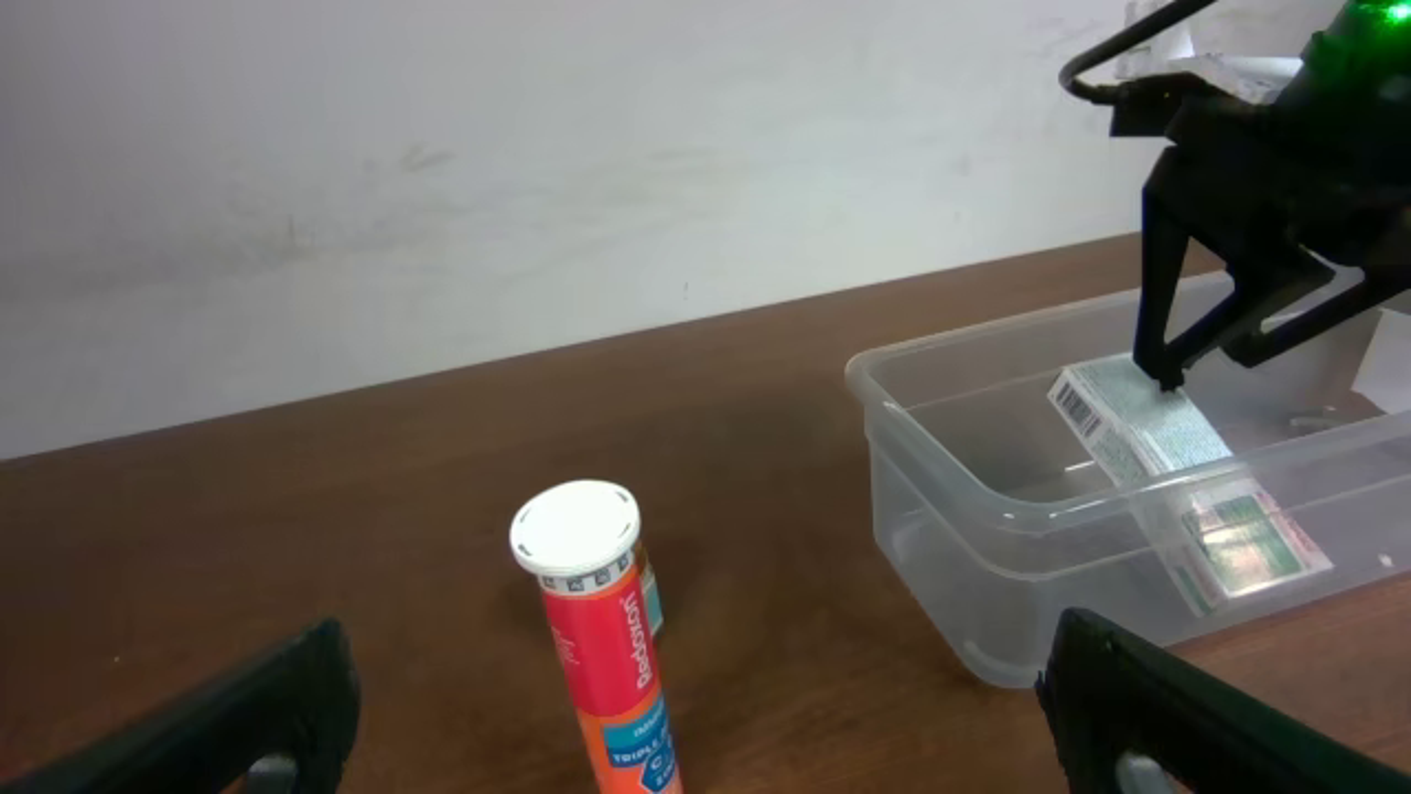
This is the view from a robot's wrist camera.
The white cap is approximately 3 cm in width.
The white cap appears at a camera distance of 18 cm.
